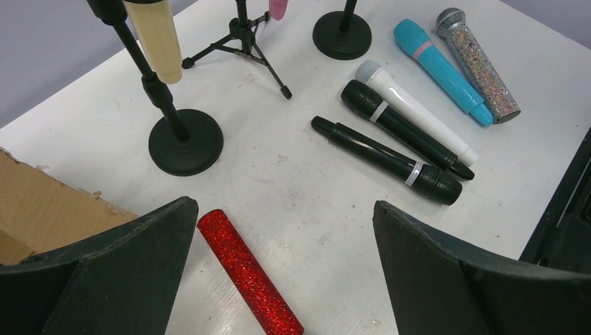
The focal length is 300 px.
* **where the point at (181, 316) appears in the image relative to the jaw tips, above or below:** below
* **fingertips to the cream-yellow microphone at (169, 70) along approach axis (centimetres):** 17.4
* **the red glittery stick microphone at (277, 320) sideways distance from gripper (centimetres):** left: 1.3
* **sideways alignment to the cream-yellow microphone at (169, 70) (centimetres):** left: 11.7
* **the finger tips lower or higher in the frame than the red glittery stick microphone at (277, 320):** higher
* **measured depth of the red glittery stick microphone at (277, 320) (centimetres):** 34.3
